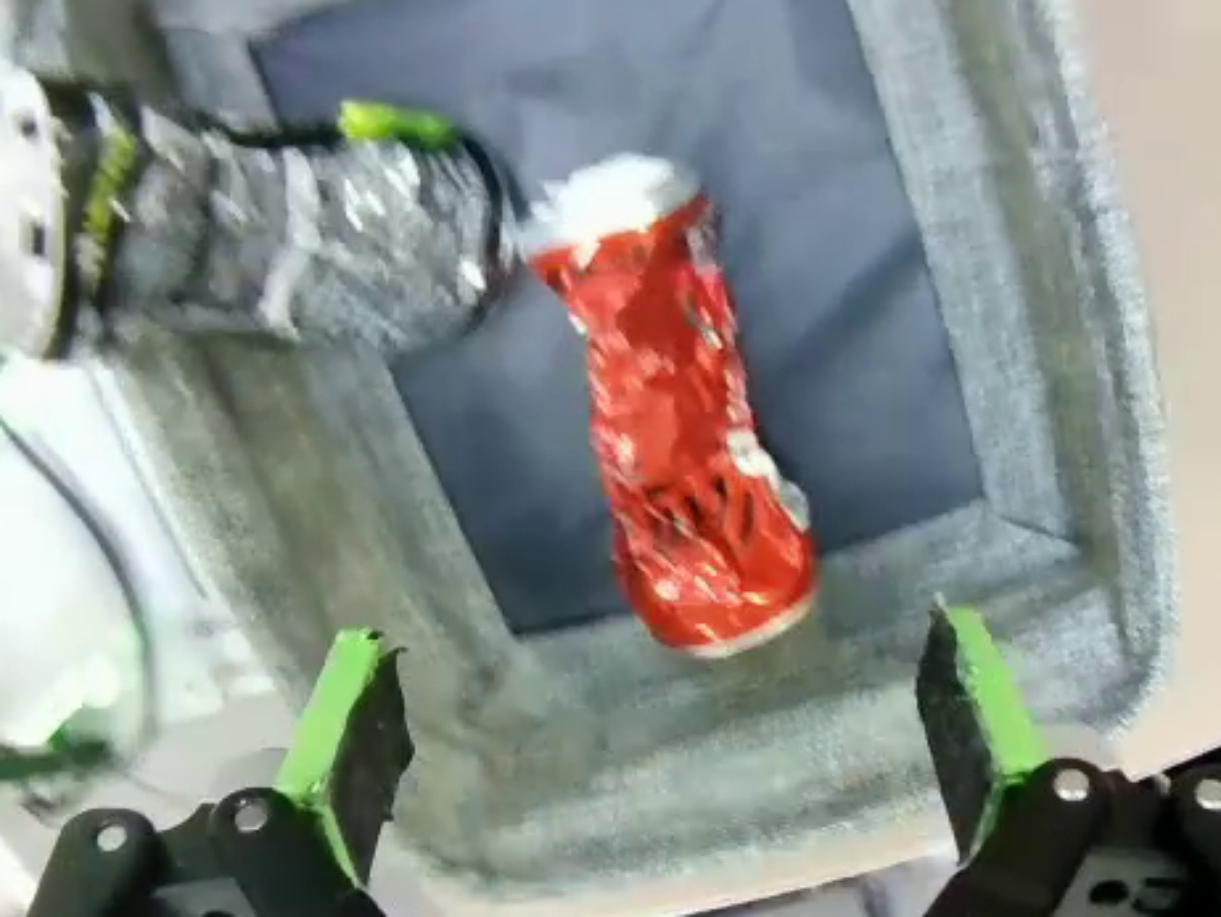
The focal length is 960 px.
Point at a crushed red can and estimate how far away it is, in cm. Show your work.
Pixel: (712, 527)
Opposite edges: (592, 167), (746, 645)
Apparent span = √((746 - 592)² + (645 - 167)²) = 502 px
Real span ≈ 12.8 cm
Depth = focal length × real span / apparent span = 960 × 12.8 / 502 = 24.5 cm
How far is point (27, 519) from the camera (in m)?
0.41
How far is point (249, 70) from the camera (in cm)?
25.4
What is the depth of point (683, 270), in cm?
22.3
